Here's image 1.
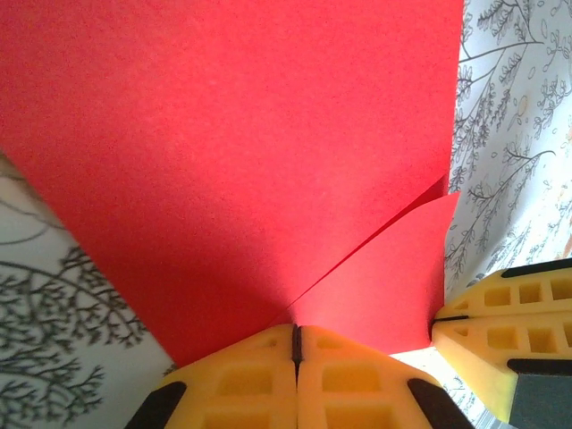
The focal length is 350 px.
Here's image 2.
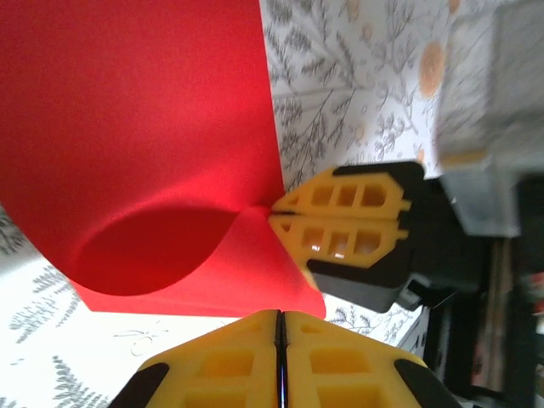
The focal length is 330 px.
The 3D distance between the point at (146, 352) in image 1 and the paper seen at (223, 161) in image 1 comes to 40 millimeters.
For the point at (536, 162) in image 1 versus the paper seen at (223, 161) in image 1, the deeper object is the point at (536, 162) in image 1.
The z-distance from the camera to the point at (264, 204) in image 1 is 76 millimeters.
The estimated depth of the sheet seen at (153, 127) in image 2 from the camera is 115 millimeters.
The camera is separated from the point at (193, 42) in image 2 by 118 millimeters.
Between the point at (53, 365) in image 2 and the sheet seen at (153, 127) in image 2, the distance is 88 millimeters.
